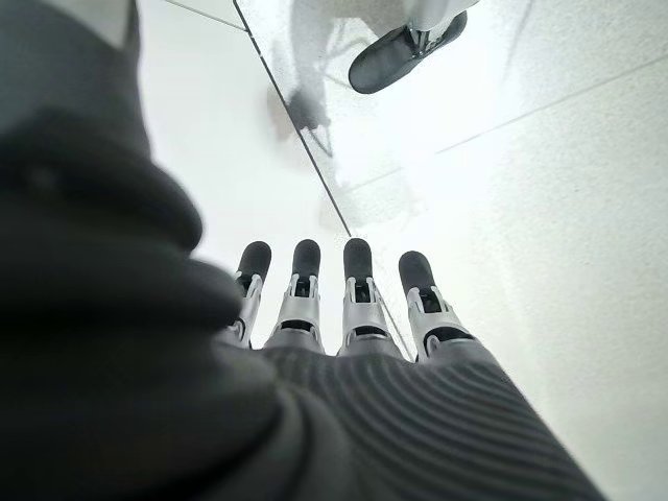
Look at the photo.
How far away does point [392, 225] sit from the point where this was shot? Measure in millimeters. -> 602 millimeters.
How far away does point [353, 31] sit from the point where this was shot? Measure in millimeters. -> 489 millimeters.
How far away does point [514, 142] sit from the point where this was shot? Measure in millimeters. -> 510 millimeters.
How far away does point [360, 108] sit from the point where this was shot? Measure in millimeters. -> 532 millimeters.
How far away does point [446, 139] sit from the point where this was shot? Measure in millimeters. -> 526 millimeters.
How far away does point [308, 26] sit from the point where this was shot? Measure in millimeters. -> 498 millimeters.
